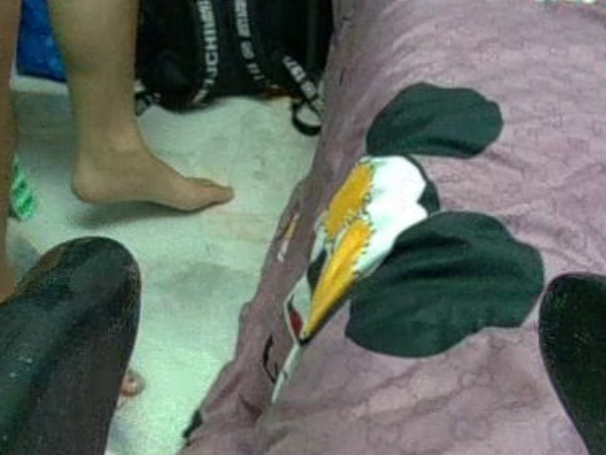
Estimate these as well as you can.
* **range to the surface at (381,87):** 20.0 in.
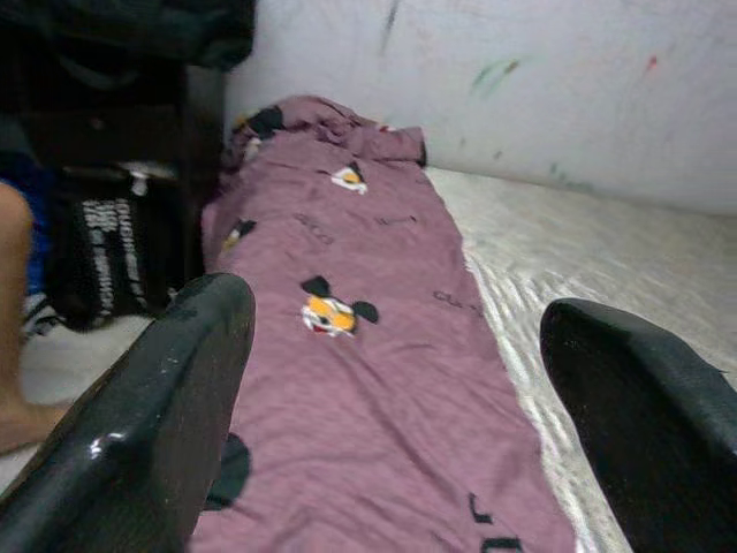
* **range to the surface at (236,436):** 19.6 in.
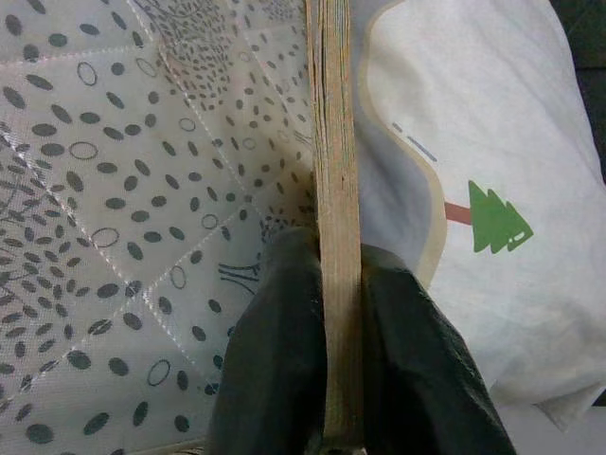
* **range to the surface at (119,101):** 6.7 in.
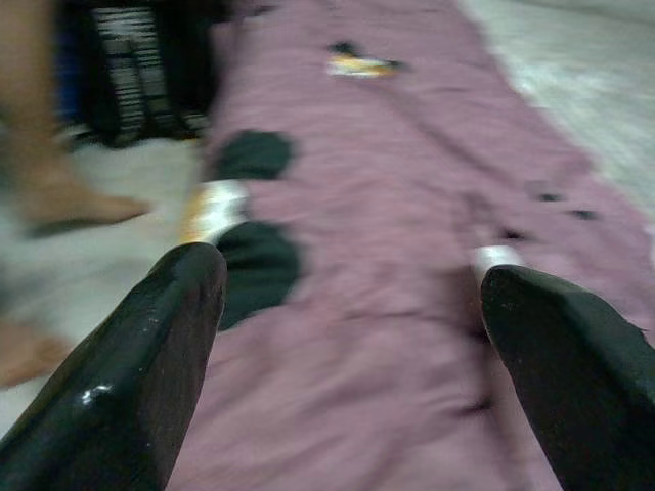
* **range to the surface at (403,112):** 19.7 in.
